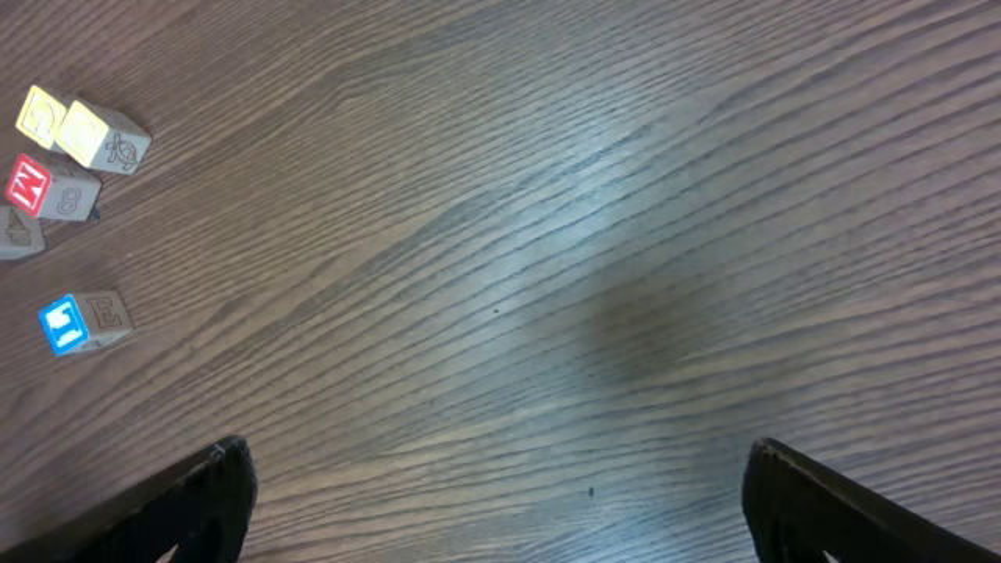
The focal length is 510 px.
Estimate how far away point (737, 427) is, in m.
0.258
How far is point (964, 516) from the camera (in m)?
0.239
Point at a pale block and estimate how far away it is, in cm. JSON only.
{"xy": [102, 139], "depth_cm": 29.8}
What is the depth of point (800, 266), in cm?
24.8
